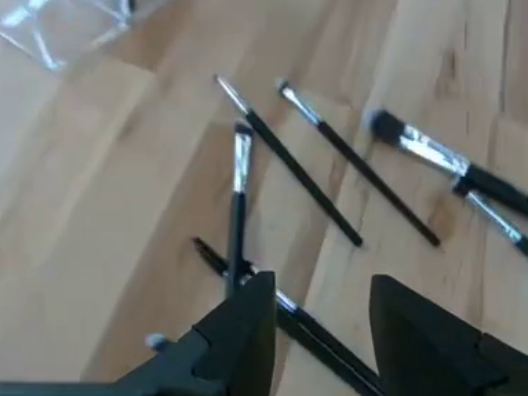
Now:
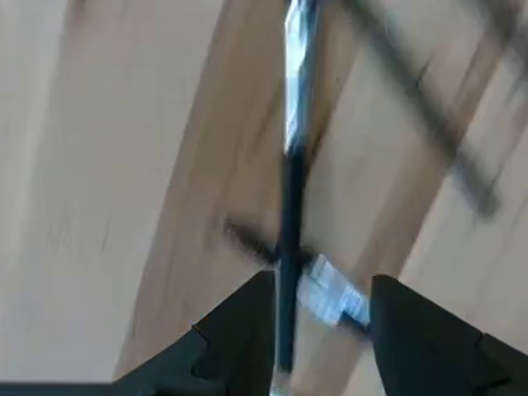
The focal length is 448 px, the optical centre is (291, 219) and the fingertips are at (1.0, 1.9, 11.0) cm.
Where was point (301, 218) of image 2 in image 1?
[243, 243]
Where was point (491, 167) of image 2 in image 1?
[355, 221]
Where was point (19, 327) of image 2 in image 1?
[20, 317]
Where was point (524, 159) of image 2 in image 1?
[372, 218]
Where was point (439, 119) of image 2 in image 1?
[319, 195]
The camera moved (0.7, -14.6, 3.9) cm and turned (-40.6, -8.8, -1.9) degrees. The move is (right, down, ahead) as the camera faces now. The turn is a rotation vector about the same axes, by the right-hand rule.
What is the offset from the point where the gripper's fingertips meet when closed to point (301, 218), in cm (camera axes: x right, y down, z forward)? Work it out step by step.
Same point in image 1: (243, 243)
Lens distortion: small
Without the rotation = (243, 243) rotated by (40.6, 8.8, 1.9) degrees = (317, -126)
Disparity in y = -126 − 218 = -344 px
Pixels from centre = -126 − 219 = -345 px
Depth = (focal length × move down − pixels from centre × move ahead) ÷ disparity = (448 × (-14.6) − (-345) × 3.9) ÷ (-344) = (-6540.8 − (-1345.5)) ÷ (-344) = -5195.3 ÷ (-344) = 15.1 cm
Right of the camera = (x − centre x) × depth ÷ focal length = (301 − 291) × 15.1 ÷ 448 = 0.3 cm
Down from the camera = (y − centre y) × depth ÷ focal length = (218 − 219) × 15.1 ÷ 448 = 0.0 cm
Offset = (right, down, depth) − fingertips = (0.3, 0.0, 15.1) − (1.0, 1.9, 11.0) = (-0.7, -1.9, 4.1) cm
Between the fingers? no
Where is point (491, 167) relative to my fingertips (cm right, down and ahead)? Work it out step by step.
Same point in image 1: (355, 221)
Lens distortion: small
Without the rotation = (355, 221) rotated by (40.6, 8.8, 1.9) degrees = (470, -166)
Disparity in y = -166 − 167 = -333 px
Pixels from centre = -166 − 219 = -385 px
Depth = (focal length × move down − pixels from centre × move ahead) ÷ disparity = (448 × (-14.6) − (-385) × 3.9) ÷ (-333) = (-6540.8 − (-1501.5)) ÷ (-333) = -5039.3 ÷ (-333) = 15.1 cm
Right of the camera = (x − centre x) × depth ÷ focal length = (491 − 291) × 15.1 ÷ 448 = 6.7 cm
Down from the camera = (y − centre y) × depth ÷ focal length = (167 − 219) × 15.1 ÷ 448 = -1.8 cm
Offset = (right, down, depth) − fingertips = (6.7, -1.8, 15.1) − (1.0, 1.9, 11.0) = (5.7, -3.7, 4.1) cm
Between the fingers? no
